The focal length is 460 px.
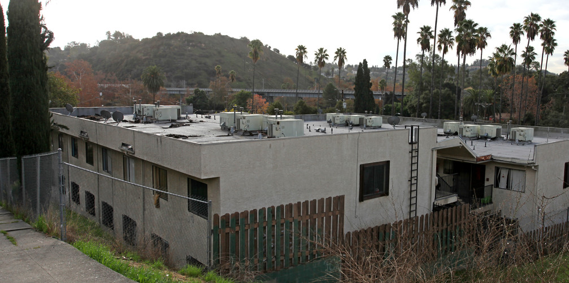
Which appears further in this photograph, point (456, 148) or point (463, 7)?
point (463, 7)

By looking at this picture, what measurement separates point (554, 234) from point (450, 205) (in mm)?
4788

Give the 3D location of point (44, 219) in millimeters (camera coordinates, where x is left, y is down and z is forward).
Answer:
(5256, 1739, 10654)

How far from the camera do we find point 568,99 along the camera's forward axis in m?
60.0

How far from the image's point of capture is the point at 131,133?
15.5 m

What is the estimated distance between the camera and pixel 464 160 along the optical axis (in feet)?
62.4

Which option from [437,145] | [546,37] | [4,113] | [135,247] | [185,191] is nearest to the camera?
[135,247]

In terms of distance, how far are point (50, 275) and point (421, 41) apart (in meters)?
57.6

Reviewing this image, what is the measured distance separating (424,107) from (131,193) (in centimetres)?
5337

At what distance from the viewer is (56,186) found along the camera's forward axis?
1326 cm

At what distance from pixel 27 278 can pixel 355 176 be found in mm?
9177

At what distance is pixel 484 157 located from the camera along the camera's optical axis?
1868cm

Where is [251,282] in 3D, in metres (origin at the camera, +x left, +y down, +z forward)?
(0.64, 2.80, 9.17)

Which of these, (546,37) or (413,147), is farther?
(546,37)

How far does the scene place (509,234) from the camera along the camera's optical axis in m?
7.07

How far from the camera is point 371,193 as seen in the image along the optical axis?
1467 centimetres

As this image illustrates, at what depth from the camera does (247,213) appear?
36.1 feet

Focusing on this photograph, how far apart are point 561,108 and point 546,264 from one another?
61524 millimetres

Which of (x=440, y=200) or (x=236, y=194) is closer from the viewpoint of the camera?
(x=236, y=194)

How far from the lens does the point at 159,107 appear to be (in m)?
22.2

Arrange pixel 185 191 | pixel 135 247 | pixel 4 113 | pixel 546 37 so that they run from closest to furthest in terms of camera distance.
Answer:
1. pixel 135 247
2. pixel 185 191
3. pixel 4 113
4. pixel 546 37

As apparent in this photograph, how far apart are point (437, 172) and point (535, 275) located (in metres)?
14.7

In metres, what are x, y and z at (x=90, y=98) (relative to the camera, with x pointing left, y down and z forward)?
(32.53, -7.09, 81.58)
